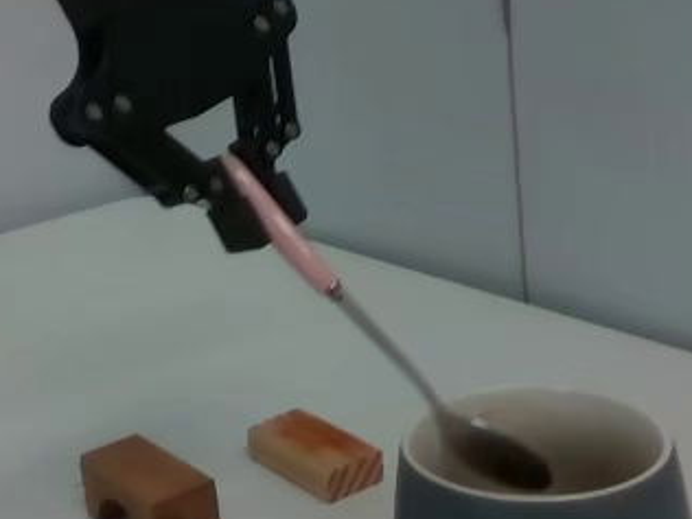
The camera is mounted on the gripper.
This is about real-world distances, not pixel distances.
> What's the length of the vector from the spot at pixel <38, 193> to the spot at pixel <568, 513>?
Between the spot at pixel <38, 193> and the spot at pixel <568, 513>, the distance is 73.1 centimeters.
> Tell me the distance from the viewpoint to the spot at pixel <318, 82>.
The depth of the spot at pixel <318, 82> is 85.3 centimeters.
> Tell me: the spot at pixel <572, 64> or the spot at pixel <150, 204>, which is nearer the camera?
Comparing the spot at pixel <572, 64> with the spot at pixel <150, 204>, the nearer to the camera is the spot at pixel <572, 64>.
> Can you tell me which is farther away, the spot at pixel <38, 193> or the spot at pixel <130, 498>?
Between the spot at pixel <38, 193> and the spot at pixel <130, 498>, the one lying at greater depth is the spot at pixel <38, 193>.
> what is distance of the spot at pixel <568, 513> to the camera
The spot at pixel <568, 513> sits 36.9 centimeters from the camera.
